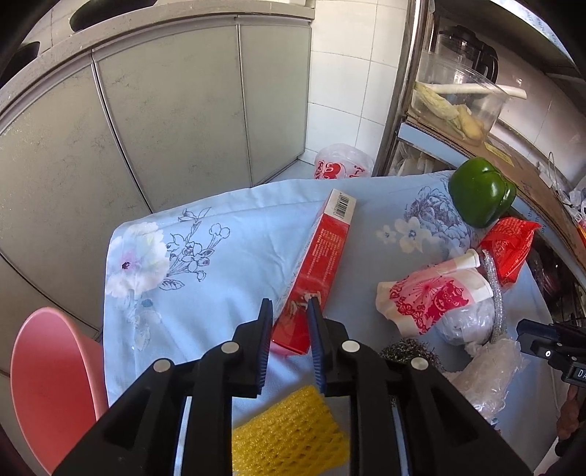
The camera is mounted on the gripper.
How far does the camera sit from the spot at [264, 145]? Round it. The depth of the spot at [264, 145] is 0.78 meters.
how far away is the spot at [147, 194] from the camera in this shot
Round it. The camera sees the spot at [147, 194] at a depth of 0.48 meters.
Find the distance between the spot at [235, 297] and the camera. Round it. The estimated depth of the spot at [235, 297] from the camera is 0.17 meters.
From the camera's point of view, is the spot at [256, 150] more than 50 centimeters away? Yes.
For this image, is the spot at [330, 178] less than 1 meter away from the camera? Yes.
